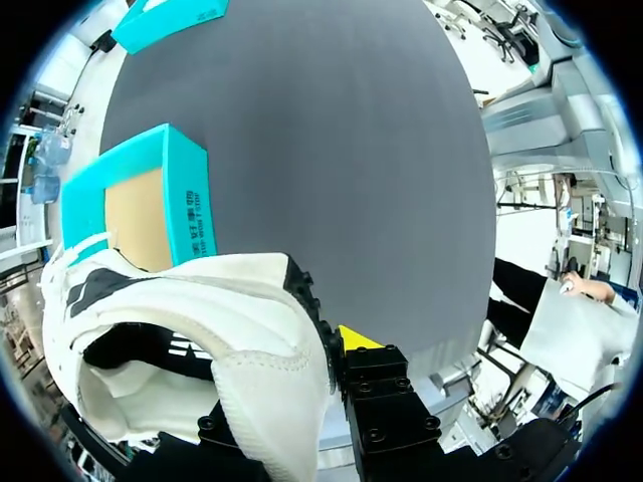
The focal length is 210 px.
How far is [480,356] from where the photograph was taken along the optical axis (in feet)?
3.741

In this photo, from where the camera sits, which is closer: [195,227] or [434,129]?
[195,227]

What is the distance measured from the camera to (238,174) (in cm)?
32.4

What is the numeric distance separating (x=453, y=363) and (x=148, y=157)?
872mm

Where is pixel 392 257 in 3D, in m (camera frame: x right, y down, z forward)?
(0.137, 0.021, 0.386)

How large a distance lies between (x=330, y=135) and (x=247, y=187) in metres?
0.168

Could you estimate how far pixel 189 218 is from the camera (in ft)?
0.801

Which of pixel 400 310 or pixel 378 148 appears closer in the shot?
pixel 378 148

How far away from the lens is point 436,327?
43.6 centimetres

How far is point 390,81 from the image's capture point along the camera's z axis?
1.085 feet

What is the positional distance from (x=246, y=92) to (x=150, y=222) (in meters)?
0.301

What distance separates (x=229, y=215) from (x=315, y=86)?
286 millimetres

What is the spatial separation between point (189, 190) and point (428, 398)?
3.405 ft

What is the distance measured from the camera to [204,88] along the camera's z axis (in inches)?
11.15

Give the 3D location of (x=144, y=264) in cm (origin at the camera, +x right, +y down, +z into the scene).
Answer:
(-34.8, 3.6, 31.3)

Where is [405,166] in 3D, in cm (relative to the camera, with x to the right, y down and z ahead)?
(16.3, -15.3, 36.3)

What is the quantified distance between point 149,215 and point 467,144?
70.6cm

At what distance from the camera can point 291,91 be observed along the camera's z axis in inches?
12.28

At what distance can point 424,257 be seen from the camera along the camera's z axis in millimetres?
398

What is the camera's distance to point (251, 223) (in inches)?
13.40

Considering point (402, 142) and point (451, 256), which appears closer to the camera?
point (402, 142)

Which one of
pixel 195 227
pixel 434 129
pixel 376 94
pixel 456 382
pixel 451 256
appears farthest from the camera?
pixel 456 382

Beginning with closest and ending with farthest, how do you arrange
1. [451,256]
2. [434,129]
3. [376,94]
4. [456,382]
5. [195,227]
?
[195,227]
[376,94]
[434,129]
[451,256]
[456,382]
